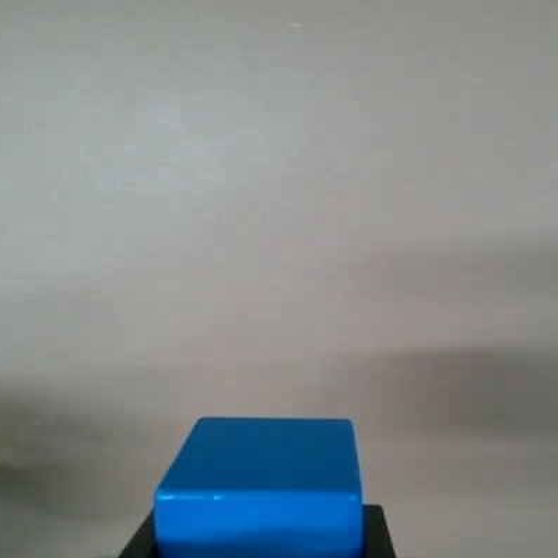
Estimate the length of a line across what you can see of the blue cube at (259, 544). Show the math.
Physical span ≈ 4.9 cm
Edge pixels: (157, 544), (361, 544)
Apparent span = 361 - 157 = 204 px
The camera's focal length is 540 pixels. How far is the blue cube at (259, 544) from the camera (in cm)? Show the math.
Depth = focal length · physical span / apparent span = 540 · 4.9 / 204 = 13.0 cm
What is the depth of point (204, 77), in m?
0.32
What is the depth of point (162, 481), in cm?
13.3
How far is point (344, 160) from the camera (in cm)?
32.0
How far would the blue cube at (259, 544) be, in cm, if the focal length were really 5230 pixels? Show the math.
Depth = focal length · physical span / apparent span = 5230 · 4.9 / 204 = 125.6 cm
